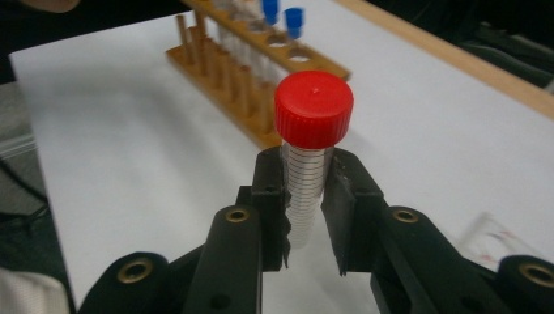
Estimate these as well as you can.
Is it more than 19 centimeters from the camera to the red-capped tube located at (309, 162)?
[A] No
[B] Yes
A
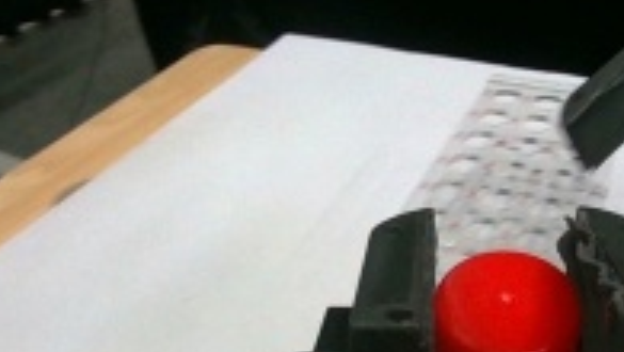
Is it more than 80 centimeters from the camera to point (484, 174)?
[A] No
[B] Yes
A
